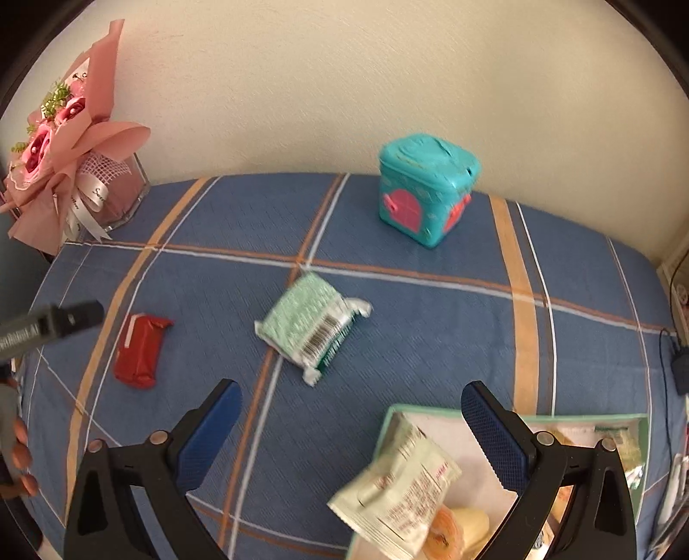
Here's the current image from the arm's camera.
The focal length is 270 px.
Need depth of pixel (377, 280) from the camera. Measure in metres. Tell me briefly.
Roughly 0.228 metres from the viewpoint.
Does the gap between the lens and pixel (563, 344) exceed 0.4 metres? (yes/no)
no
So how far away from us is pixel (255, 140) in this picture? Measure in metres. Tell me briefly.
About 0.326 metres.
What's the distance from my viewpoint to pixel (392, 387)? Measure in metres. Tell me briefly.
It's about 0.183 metres away.
